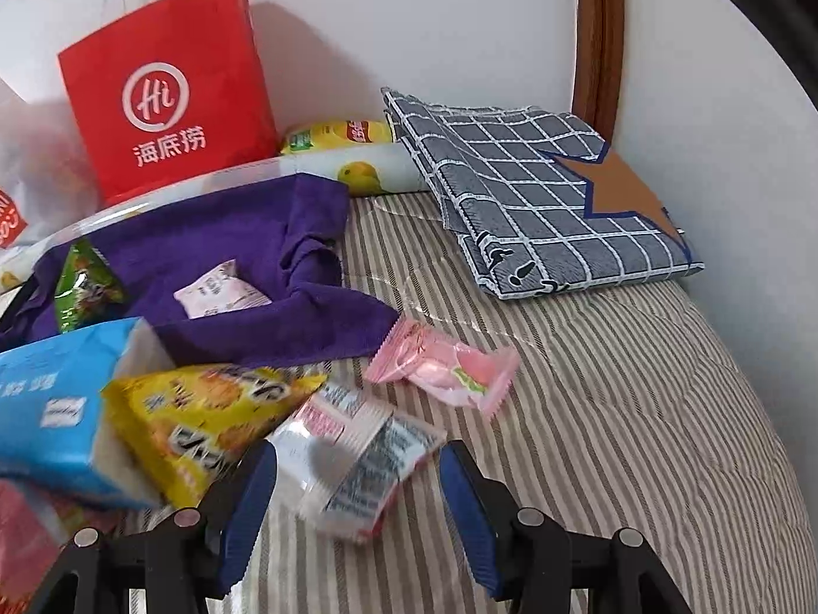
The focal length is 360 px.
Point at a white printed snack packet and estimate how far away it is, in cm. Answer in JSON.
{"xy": [345, 451], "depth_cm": 14.2}
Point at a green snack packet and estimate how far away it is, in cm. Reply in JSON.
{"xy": [87, 295], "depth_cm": 22.0}
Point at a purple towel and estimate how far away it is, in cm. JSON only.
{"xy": [335, 319], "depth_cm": 19.7}
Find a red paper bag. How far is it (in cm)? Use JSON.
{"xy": [166, 88], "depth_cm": 26.7}
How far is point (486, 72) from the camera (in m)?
0.369
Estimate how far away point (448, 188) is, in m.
0.247
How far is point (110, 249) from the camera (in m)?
0.323
